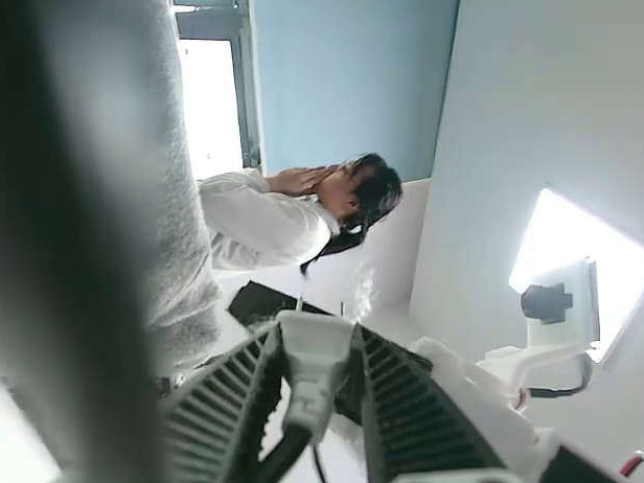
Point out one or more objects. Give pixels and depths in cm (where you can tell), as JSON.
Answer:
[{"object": "black cord", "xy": [270, 462]}, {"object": "white plug", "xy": [311, 377], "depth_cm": 11.7}]

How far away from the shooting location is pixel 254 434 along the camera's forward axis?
9.7cm

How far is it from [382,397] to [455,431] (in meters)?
0.02

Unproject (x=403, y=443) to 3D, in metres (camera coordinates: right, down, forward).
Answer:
(0.015, 0.037, 0.088)

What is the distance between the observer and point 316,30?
7.470ft

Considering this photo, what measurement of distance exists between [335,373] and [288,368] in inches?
0.47

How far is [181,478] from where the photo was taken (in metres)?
0.08

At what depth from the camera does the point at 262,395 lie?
0.10 meters

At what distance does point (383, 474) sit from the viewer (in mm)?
82

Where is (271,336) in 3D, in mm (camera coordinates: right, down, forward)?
(-12, 23, 117)

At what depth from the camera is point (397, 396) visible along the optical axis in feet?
0.33

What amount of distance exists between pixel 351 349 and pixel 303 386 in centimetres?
1.6

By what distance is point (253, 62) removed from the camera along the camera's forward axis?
7.385ft

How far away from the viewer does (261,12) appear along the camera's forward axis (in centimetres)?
213.3
